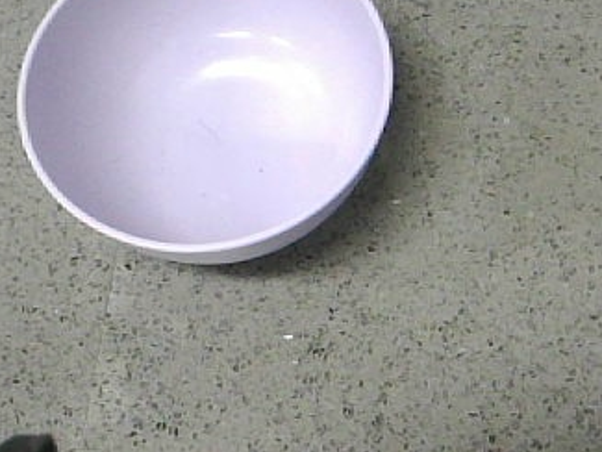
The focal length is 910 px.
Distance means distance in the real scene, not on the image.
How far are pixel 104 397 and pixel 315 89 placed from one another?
144mm

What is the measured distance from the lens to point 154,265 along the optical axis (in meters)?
0.363

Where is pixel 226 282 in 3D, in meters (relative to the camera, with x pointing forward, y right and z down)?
(0.357, -0.029, 0.022)

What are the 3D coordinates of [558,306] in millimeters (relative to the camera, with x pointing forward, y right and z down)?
(340, 96, 30)

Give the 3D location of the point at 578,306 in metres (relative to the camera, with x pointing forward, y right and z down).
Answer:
(0.339, 0.104, 0.030)

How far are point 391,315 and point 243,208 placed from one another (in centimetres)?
7.1

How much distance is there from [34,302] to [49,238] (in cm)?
2.8

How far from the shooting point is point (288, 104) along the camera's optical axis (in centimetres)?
37.1

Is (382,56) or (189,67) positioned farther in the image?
(189,67)

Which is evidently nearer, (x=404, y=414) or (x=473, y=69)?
(x=404, y=414)

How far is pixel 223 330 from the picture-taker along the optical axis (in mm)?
349

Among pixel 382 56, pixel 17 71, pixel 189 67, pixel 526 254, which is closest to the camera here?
pixel 382 56

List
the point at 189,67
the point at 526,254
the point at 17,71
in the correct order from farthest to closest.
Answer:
the point at 17,71 → the point at 189,67 → the point at 526,254

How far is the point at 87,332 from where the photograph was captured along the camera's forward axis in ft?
1.166

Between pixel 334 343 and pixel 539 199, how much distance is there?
10.0 cm

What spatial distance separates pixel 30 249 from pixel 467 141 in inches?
7.12

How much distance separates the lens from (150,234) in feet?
1.093

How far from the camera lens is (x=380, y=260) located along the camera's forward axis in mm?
355

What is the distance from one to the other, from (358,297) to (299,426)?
54mm

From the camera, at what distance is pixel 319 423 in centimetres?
33.1

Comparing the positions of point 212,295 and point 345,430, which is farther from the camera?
point 212,295

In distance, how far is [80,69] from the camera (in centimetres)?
36.0

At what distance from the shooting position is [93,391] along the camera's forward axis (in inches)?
13.59
